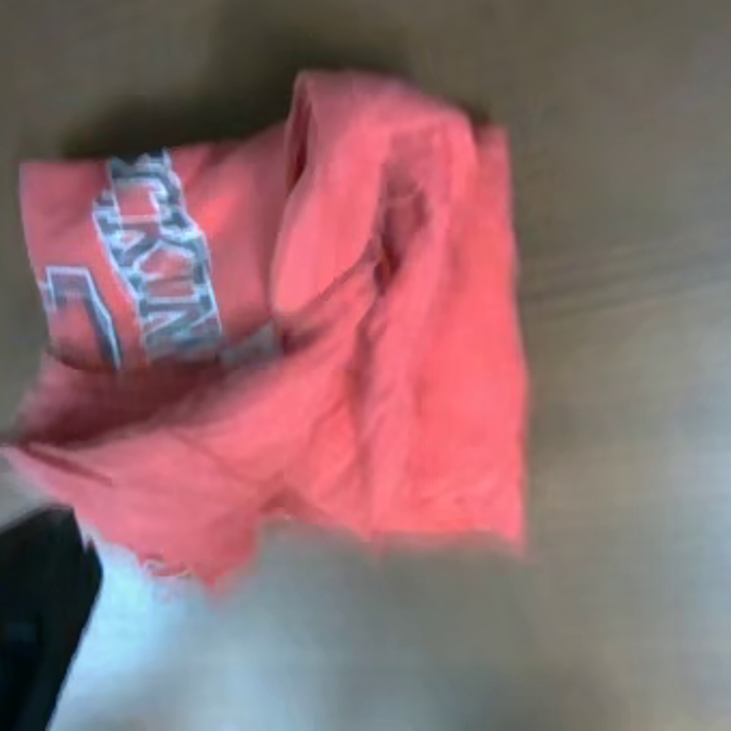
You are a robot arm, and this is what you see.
(1) Would a move to the left bring the gripper in line with the cloth at (x=284, y=364)?
Solution: Yes.
(2) How far in the gripper's pointing direction does the cloth at (x=284, y=364) lie beyond the fingertips?
Solution: 155 millimetres.
